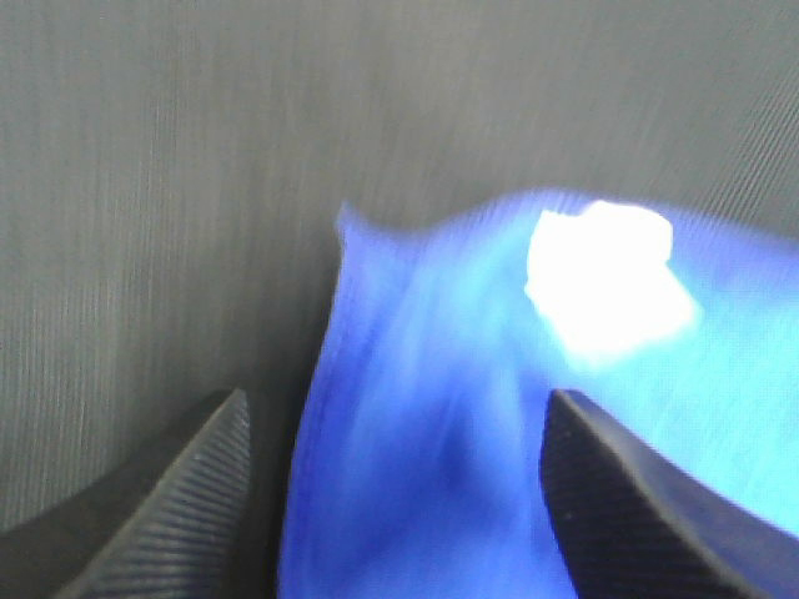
**How far must I translate sideways so my jaws align with the white tag @ (606,281) (mm)?**
right 55

**Would the gripper still be short of the white tag @ (606,281) after advancing 20 mm in the direction it points?**
yes

